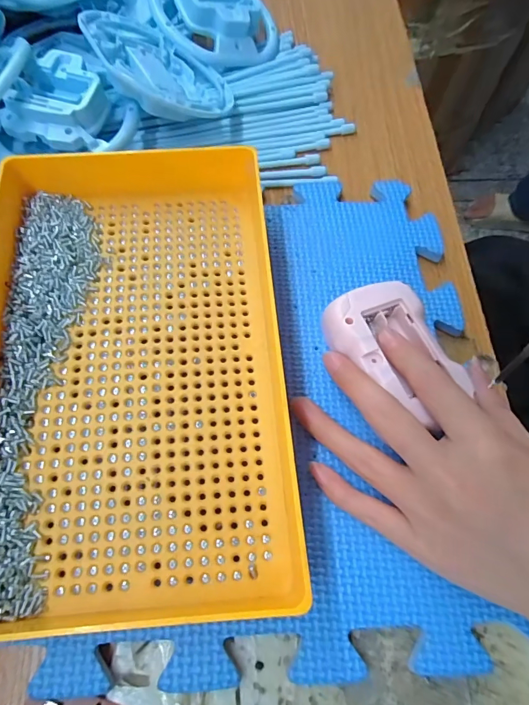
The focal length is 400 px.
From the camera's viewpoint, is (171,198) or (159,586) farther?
(171,198)

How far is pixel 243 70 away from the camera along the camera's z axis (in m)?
0.33

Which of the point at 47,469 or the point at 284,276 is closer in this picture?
the point at 47,469

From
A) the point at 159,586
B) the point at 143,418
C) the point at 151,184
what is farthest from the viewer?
the point at 151,184

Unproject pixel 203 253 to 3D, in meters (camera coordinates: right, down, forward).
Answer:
(-0.038, -0.058, 0.246)

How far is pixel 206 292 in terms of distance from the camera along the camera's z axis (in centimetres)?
23.2

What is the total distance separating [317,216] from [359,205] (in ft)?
0.10

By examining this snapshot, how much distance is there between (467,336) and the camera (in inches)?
9.98

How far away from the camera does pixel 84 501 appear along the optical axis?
0.18m

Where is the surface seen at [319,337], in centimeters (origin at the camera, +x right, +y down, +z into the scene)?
(3.1, -0.7, 23.6)

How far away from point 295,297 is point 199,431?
10.3 centimetres

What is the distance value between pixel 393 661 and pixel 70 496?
0.17m

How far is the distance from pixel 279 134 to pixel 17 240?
0.669ft

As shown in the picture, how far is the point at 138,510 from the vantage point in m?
0.18

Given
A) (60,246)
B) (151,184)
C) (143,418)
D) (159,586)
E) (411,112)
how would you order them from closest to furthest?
(159,586) < (143,418) < (60,246) < (151,184) < (411,112)

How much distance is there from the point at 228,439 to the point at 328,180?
202mm

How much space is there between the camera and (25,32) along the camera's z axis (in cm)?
33.7

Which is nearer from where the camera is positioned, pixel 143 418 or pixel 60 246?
pixel 143 418

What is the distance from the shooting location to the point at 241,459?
0.19m

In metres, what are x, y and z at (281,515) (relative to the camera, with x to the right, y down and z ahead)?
(0.007, 0.076, 0.179)

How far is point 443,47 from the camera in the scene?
100.0 cm

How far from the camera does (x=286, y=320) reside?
24.1 centimetres

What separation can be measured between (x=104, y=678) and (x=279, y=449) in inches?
4.88
